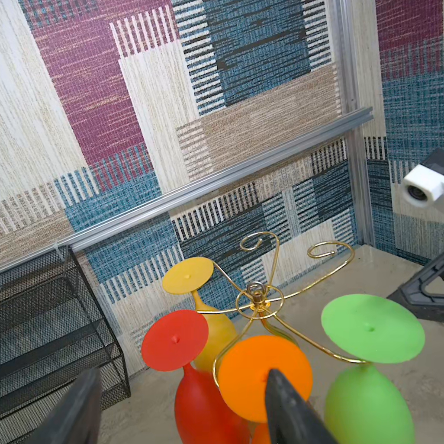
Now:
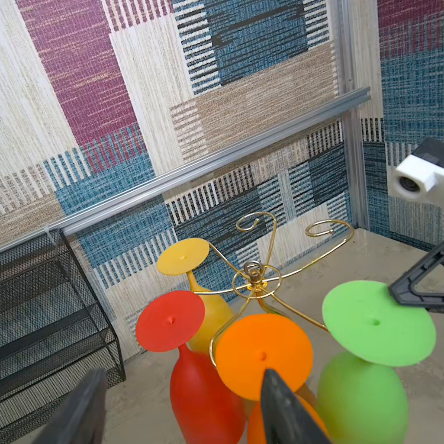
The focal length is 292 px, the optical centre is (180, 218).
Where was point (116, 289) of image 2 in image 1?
[122, 304]
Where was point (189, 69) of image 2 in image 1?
[194, 91]
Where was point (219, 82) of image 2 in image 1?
[223, 103]
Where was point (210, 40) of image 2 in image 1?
[215, 64]
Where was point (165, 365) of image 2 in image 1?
[170, 381]
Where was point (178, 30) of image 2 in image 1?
[185, 55]
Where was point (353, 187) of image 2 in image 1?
[357, 204]
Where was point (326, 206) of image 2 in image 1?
[331, 222]
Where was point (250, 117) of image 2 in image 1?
[254, 136]
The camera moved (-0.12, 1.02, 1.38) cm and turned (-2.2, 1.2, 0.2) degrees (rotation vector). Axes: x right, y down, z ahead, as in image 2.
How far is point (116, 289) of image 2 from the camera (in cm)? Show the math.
Same point in image 1: (122, 304)
Lens distortion: small, but non-square pixels can throw off triangulation
Depth ≈ 71.6 cm
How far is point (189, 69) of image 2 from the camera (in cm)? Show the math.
Same point in image 1: (194, 91)
Lens distortion: small, but non-square pixels can throw off triangulation
Depth ≈ 62.9 cm
